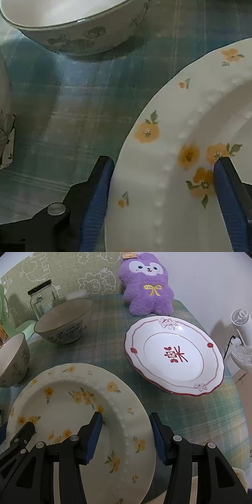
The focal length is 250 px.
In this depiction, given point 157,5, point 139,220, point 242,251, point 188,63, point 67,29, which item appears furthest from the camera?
point 157,5

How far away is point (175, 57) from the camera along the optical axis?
180mm

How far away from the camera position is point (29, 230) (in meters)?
0.07

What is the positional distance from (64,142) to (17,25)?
0.269ft

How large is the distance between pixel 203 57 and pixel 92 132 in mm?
87

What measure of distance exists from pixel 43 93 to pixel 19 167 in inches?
2.36

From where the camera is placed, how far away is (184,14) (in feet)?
0.65

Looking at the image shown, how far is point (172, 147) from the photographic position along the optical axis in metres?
0.11

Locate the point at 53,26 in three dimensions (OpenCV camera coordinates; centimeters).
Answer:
(-4.0, -5.1, 12.0)

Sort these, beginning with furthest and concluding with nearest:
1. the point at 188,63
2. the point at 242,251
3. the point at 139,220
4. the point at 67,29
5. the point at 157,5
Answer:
the point at 157,5
the point at 188,63
the point at 67,29
the point at 139,220
the point at 242,251

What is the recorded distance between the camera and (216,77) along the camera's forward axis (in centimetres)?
12.2

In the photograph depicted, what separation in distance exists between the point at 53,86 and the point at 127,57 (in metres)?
0.06

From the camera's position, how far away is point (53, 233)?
7.1 cm

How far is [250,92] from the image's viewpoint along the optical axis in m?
0.12

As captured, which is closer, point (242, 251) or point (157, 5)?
point (242, 251)

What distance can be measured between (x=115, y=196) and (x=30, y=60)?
0.511 feet

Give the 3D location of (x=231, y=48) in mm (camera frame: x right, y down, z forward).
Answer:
(60, -44, 128)

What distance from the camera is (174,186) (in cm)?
10.8

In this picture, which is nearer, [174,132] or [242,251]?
[242,251]

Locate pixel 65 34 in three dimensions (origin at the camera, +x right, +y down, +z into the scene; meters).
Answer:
(-0.034, -0.049, 0.128)

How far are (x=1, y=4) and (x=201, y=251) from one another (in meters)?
0.19

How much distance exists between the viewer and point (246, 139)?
126mm
